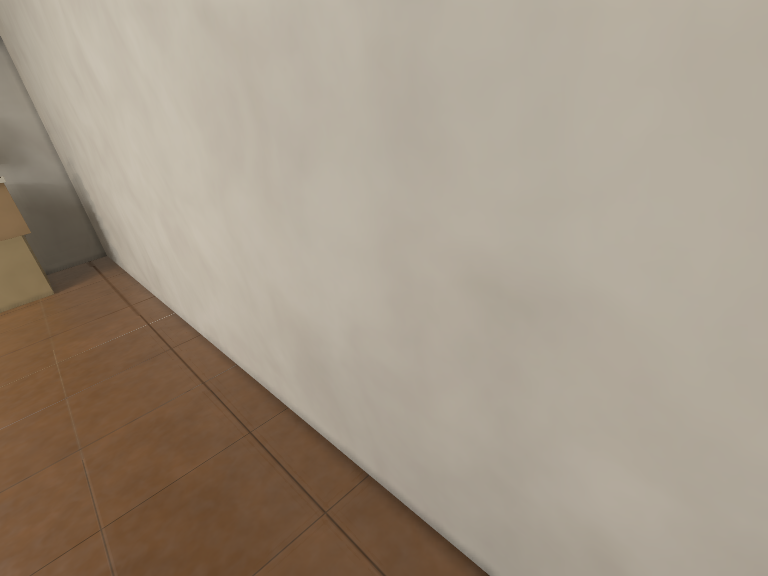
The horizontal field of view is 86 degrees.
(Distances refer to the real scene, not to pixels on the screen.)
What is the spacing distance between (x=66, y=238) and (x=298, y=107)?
4197mm

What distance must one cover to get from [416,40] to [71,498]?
5.117ft

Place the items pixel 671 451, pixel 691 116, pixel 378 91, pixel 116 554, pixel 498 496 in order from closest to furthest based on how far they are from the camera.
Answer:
pixel 691 116
pixel 671 451
pixel 378 91
pixel 498 496
pixel 116 554

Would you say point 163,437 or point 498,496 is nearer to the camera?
point 498,496

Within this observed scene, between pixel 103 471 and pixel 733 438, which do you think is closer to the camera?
pixel 733 438

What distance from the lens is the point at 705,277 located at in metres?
0.352

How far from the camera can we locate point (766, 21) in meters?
0.269

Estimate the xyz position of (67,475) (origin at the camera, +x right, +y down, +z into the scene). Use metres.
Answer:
(-1.034, 0.612, 1.344)

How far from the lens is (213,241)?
4.368 feet

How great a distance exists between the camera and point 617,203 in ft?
1.249

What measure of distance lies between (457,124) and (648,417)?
0.386m

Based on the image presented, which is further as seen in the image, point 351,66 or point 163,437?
point 163,437

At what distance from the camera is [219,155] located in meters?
1.015

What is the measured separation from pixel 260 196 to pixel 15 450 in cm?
145.7

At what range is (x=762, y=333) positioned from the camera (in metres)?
0.338

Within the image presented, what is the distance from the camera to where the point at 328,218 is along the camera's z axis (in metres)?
0.761

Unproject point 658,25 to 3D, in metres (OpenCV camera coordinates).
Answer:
(0.206, -0.197, 0.309)

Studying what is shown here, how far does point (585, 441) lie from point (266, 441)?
106.8 cm

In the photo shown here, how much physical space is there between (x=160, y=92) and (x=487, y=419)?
119.1cm

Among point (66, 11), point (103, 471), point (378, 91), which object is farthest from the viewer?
point (66, 11)

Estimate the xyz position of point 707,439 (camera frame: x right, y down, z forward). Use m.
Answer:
(0.320, 0.150, 0.407)

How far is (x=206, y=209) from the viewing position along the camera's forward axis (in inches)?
49.38

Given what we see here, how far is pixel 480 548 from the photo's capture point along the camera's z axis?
33.04 inches
